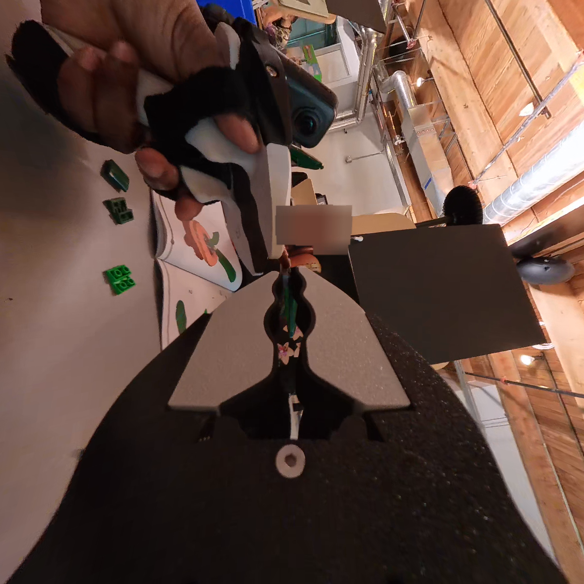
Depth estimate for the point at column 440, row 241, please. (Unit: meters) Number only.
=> 0.542
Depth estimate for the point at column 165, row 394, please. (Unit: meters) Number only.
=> 0.065
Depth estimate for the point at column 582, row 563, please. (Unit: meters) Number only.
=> 3.060
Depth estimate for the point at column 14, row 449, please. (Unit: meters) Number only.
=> 0.093
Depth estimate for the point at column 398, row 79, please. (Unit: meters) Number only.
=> 3.725
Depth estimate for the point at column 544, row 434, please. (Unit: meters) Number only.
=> 3.353
